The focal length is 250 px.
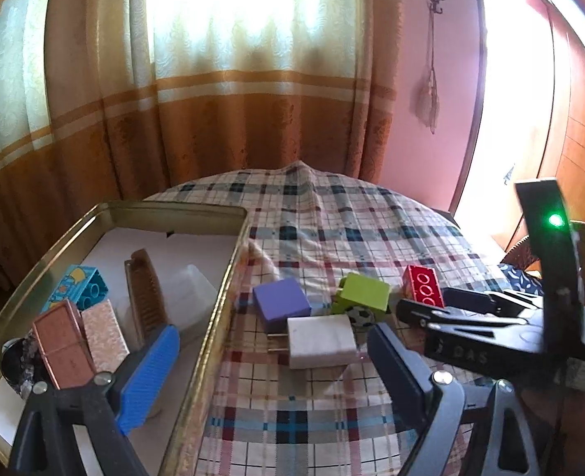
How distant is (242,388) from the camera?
15.1cm

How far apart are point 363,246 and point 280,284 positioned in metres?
0.126

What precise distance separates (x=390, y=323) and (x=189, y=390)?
0.565 feet

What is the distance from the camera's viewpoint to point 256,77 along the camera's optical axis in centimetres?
54.9

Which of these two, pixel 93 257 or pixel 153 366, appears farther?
pixel 93 257

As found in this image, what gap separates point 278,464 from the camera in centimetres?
10.8

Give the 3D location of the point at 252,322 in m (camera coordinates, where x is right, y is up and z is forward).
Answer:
(-0.033, -0.070, 0.198)

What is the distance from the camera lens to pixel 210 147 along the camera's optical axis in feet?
2.070

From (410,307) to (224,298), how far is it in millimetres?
139

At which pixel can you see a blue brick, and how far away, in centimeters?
(82, 290), 15.1 centimeters

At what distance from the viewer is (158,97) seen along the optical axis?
1.636 ft

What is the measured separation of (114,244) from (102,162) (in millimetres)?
495

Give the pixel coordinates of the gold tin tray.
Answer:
(213, 304)

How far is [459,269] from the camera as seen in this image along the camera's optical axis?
0.254 m

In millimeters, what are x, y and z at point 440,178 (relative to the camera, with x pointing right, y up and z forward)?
(612, 254, 893)

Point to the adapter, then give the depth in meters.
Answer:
(320, 341), 0.165 meters

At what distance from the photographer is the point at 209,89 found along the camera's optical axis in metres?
0.535

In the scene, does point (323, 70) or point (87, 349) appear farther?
point (323, 70)

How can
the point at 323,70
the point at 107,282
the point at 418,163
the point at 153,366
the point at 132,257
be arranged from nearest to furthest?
the point at 153,366 < the point at 132,257 < the point at 107,282 < the point at 323,70 < the point at 418,163

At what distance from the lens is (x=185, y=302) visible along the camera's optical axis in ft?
0.554

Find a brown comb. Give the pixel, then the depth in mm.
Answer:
(145, 298), 146 mm
